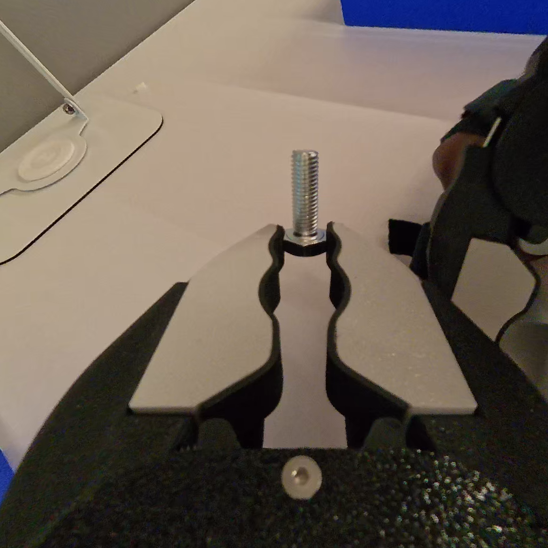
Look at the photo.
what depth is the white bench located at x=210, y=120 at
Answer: It's roughly 34.5 centimeters from the lens.
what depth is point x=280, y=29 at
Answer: It's roughly 40.9 centimeters from the lens.
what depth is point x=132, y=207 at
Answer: It's roughly 30.5 centimeters from the lens.
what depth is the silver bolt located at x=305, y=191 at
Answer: It's roughly 11.2 centimeters from the lens.
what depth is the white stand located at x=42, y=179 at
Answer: It's roughly 35.2 centimeters from the lens.
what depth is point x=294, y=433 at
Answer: It's roughly 17.6 centimeters from the lens.
